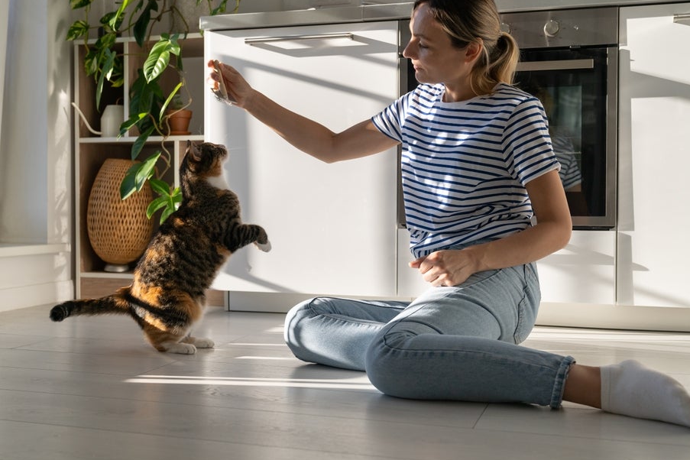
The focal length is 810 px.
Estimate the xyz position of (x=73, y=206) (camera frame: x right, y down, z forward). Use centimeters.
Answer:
(-119, -10, 355)

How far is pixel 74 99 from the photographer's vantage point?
11.5 feet

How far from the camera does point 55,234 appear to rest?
11.3 feet

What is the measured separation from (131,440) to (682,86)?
6.60ft

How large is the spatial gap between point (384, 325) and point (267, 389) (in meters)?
0.30

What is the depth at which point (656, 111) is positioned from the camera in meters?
2.58

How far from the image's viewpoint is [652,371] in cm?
146

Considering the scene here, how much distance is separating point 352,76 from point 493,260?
51.4 inches

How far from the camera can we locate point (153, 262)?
2.21 meters

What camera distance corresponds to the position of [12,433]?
143 centimetres

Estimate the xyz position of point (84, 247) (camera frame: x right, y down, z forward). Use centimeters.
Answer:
(-114, 8, 354)

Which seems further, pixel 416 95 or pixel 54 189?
pixel 54 189

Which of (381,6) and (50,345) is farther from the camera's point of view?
(381,6)

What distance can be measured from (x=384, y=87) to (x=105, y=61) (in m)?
1.28

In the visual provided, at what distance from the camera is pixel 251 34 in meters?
2.98

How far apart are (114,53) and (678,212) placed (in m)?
2.24

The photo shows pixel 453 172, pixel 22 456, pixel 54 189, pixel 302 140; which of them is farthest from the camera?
pixel 54 189

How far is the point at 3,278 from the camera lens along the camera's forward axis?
316cm

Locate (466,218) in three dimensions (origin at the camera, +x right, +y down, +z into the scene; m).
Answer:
(0.27, -0.02, 1.81)

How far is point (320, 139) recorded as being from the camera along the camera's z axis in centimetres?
216

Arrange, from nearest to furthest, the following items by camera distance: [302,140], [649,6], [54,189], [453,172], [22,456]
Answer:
[22,456] < [453,172] < [302,140] < [649,6] < [54,189]

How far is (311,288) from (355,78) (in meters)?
0.76
